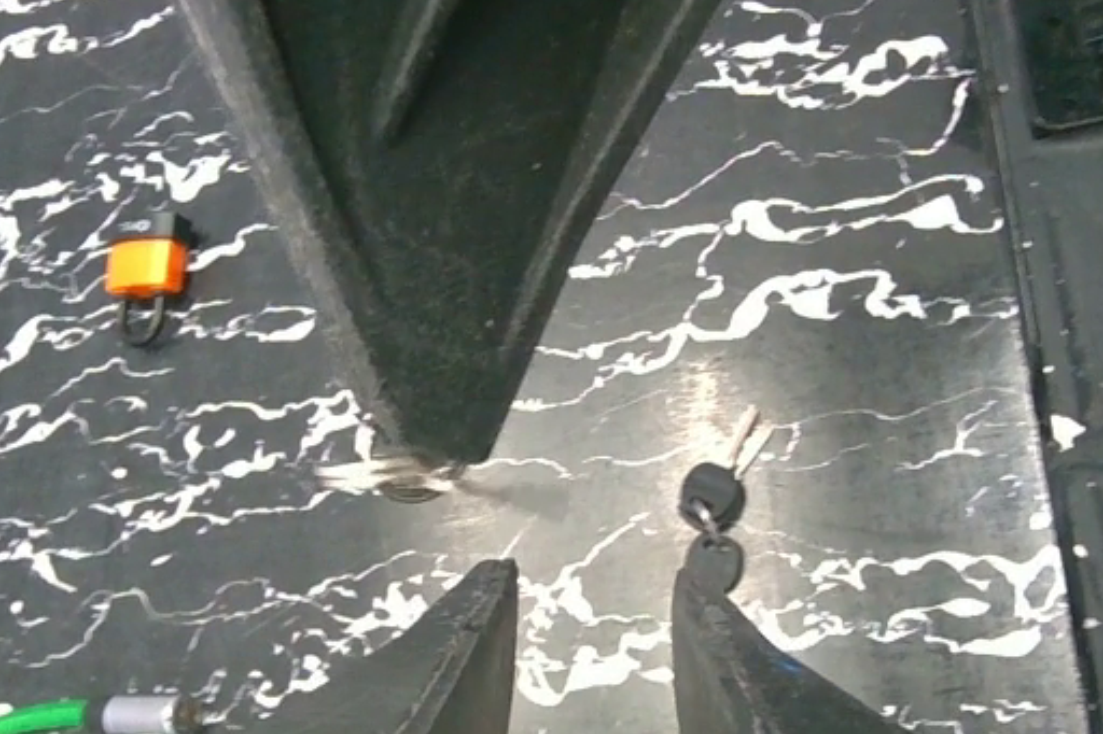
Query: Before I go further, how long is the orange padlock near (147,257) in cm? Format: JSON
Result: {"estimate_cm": 7}
